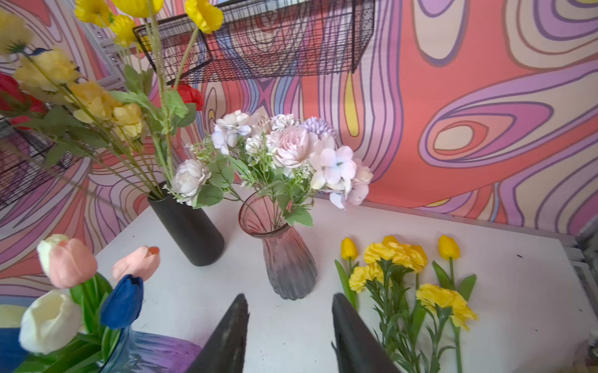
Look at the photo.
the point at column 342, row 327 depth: 0.081 metres
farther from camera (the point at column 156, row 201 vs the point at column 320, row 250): The point at column 320, row 250
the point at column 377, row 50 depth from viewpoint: 0.390 metres
